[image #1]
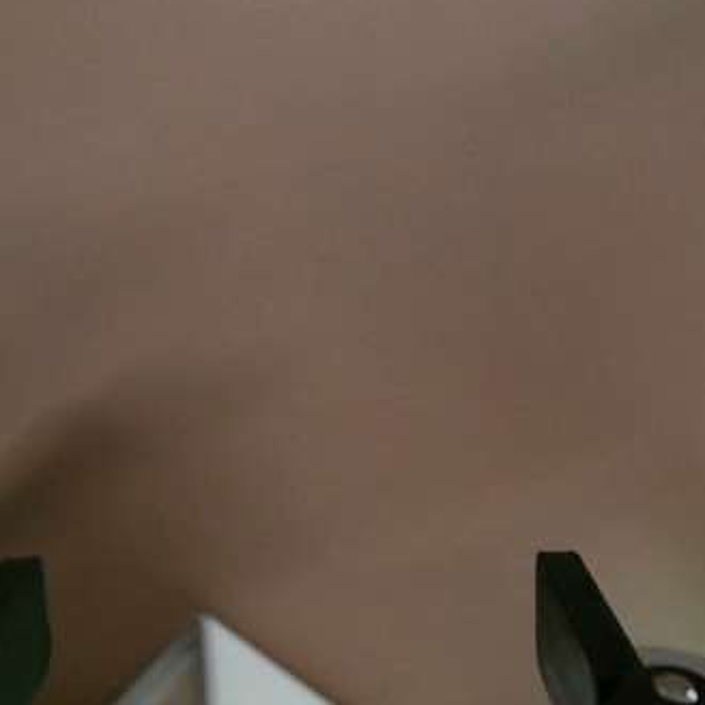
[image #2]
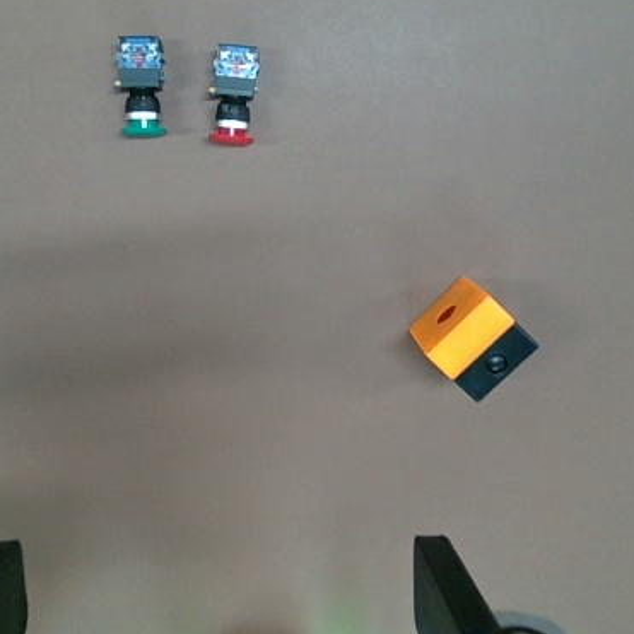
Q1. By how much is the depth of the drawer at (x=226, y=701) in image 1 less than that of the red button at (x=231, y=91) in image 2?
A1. 0.088 meters

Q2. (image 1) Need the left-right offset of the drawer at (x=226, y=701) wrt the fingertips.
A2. Left 0.052 meters

